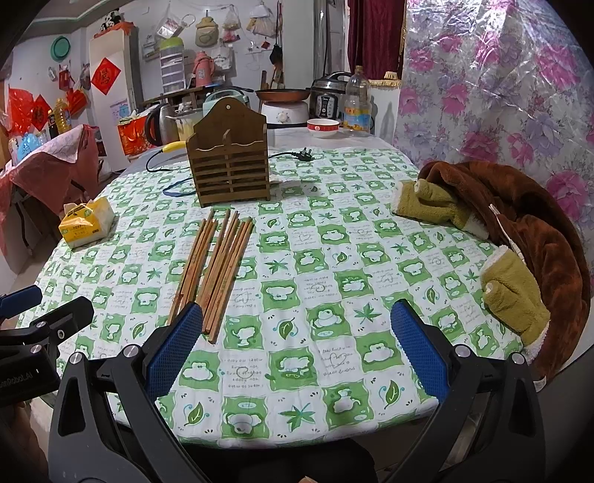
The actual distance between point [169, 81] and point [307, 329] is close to 94.1 inches.
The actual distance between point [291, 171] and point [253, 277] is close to 12.8 inches.
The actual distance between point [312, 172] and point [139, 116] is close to 73.9 inches.
